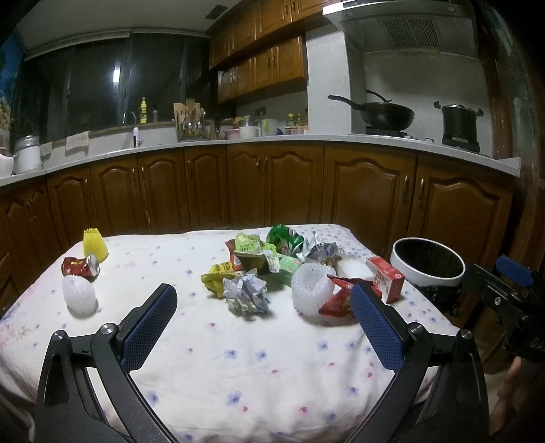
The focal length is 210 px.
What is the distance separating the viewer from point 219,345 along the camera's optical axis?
0.234 m

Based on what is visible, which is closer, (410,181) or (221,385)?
(221,385)

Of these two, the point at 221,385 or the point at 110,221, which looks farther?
the point at 110,221

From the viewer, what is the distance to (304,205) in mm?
1135

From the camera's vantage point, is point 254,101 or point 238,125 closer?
point 238,125

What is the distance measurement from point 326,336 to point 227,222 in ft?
5.219

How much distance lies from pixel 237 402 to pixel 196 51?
9.054 feet

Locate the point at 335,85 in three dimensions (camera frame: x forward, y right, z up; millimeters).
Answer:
(1060, 455, 880)

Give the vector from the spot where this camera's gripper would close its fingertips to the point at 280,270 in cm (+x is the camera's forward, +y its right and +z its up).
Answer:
(22.4, 3.1, -4.4)

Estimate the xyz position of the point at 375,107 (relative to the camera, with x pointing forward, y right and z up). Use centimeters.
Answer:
(80.2, 54.8, 56.7)

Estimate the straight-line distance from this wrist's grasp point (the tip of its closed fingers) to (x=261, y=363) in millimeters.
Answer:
151

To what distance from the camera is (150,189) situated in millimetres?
1293

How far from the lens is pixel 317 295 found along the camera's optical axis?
27.0 cm

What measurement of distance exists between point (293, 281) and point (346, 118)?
1.164 meters

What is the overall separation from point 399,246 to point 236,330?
16.76 inches

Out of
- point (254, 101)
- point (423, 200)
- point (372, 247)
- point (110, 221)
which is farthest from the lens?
point (254, 101)

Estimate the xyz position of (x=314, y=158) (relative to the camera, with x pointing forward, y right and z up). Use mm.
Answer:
(1001, 259, 328)

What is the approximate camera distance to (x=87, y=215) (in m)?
1.026

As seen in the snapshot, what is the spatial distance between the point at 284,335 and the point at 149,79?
2361mm

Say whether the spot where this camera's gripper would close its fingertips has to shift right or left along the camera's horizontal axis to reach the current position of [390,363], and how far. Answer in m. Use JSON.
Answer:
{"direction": "right", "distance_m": 0.051}

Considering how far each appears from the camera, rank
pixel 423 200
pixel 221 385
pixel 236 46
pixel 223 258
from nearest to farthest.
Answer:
pixel 221 385
pixel 223 258
pixel 423 200
pixel 236 46

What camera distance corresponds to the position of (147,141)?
1.568 m

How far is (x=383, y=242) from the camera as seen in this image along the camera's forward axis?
0.816m

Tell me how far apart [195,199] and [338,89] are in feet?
4.172

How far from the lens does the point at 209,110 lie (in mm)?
1917

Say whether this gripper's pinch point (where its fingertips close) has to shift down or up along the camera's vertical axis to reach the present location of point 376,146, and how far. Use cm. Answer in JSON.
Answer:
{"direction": "up", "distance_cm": 35.7}

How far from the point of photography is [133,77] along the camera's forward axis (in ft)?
4.601
